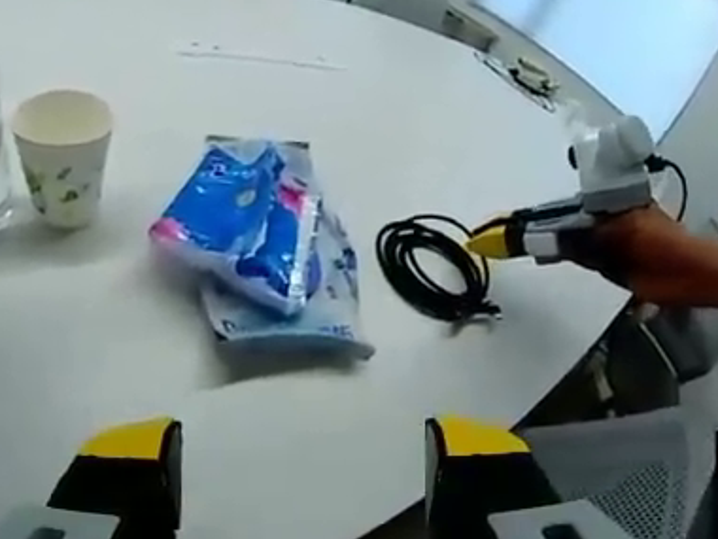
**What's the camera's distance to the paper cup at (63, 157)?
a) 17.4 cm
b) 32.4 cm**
a

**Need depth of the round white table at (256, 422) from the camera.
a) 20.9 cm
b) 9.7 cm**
a

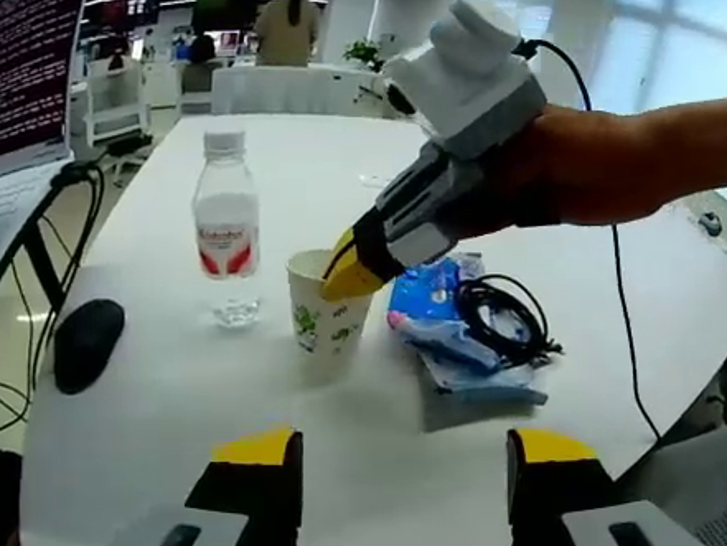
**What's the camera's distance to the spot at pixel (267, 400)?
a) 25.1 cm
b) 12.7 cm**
a

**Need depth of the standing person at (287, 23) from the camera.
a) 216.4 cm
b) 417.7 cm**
a

